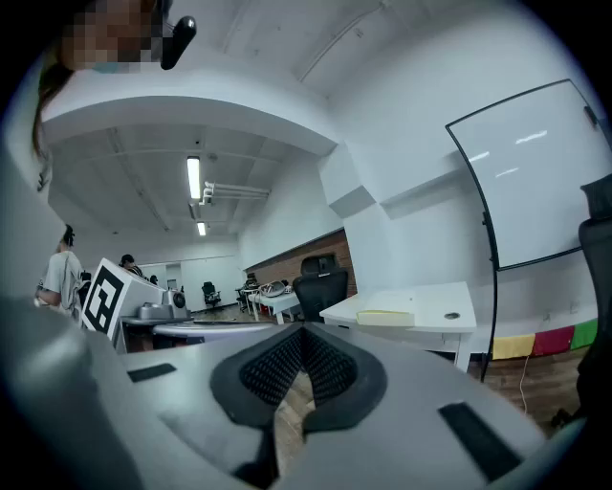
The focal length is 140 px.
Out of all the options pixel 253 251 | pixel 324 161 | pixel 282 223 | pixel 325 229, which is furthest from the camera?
pixel 253 251

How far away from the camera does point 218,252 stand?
4.870 m

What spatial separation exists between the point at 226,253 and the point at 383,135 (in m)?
5.566

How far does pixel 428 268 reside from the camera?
96.0 cm

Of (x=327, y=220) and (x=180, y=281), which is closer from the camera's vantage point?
(x=327, y=220)

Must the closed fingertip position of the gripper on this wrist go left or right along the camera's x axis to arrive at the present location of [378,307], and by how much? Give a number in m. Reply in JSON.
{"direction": "right", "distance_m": 0.334}

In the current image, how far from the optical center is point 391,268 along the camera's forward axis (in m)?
1.068

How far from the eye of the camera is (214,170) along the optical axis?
235.3 centimetres

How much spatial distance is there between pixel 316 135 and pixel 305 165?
90.4 centimetres

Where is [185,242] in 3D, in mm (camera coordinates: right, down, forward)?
(-4305, -228, 4319)

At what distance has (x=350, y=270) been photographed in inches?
65.09

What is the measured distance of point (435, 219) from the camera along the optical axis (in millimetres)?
890

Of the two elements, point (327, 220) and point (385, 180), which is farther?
point (327, 220)

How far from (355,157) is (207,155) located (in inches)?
84.40

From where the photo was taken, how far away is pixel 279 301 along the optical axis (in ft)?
5.106

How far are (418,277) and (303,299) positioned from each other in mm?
1002

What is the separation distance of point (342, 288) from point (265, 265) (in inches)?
110.85

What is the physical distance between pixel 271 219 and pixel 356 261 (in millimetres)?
2125

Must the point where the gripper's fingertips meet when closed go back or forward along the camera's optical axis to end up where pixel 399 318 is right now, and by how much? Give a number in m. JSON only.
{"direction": "forward", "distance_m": 0.375}

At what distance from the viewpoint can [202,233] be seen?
429.5 centimetres

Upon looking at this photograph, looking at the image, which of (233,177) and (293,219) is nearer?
(293,219)

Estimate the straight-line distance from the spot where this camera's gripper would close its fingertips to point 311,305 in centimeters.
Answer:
119.7

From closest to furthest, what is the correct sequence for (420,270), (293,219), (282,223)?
(420,270) < (293,219) < (282,223)

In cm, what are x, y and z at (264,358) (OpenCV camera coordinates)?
(-2.2, 5.9, 6.6)

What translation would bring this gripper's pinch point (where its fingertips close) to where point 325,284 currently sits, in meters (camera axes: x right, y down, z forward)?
(0.176, 0.253, 1.097)

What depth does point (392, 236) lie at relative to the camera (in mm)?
1142

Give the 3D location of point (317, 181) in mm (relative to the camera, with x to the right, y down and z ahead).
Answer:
(158, -880, 1775)
